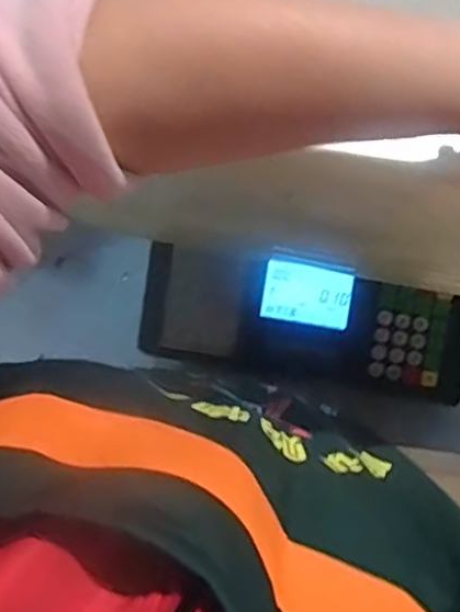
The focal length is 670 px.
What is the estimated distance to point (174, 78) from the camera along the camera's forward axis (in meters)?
0.230

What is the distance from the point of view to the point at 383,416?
2.343ft

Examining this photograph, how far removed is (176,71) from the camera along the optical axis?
0.229 metres

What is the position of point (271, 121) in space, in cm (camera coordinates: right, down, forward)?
(1.6, -7.1, 24.8)

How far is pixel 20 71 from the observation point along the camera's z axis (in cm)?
22.0

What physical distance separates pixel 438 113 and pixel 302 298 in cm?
39.5

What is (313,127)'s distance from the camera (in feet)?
0.833

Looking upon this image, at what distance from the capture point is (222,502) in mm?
281

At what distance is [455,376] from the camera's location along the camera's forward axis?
25.03 inches

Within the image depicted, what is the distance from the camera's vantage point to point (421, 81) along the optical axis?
0.791 ft

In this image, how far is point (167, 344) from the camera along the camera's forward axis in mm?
665

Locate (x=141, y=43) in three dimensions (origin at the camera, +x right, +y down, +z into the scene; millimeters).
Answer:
(-31, -92, 227)

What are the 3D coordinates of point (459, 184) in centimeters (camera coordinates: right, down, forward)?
(12.3, -6.5, 34.2)
